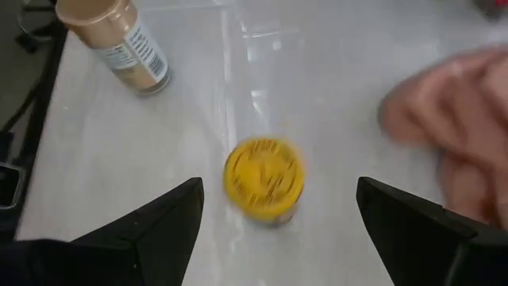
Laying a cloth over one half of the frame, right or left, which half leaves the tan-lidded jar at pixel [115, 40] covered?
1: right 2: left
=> 2
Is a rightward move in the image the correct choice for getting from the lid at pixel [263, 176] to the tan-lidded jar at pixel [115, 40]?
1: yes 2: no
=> 2
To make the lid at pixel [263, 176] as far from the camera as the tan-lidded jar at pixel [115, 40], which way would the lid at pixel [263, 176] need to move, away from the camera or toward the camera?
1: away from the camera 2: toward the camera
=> 1
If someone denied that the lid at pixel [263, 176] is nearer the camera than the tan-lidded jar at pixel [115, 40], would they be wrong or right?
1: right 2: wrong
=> 2
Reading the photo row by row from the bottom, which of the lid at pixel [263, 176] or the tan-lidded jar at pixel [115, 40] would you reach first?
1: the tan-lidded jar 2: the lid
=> 2
